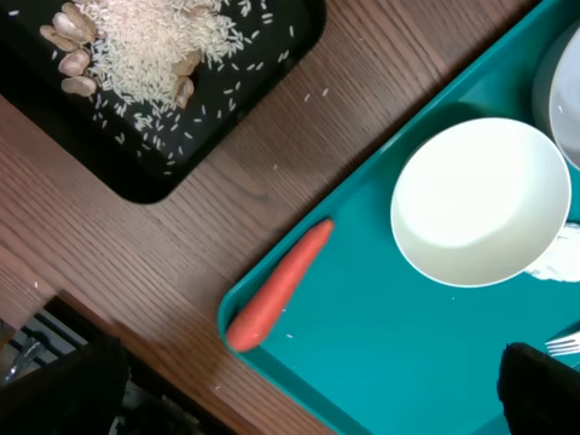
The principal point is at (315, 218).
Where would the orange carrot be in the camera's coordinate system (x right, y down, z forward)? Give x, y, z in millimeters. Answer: (-50, 86, 316)
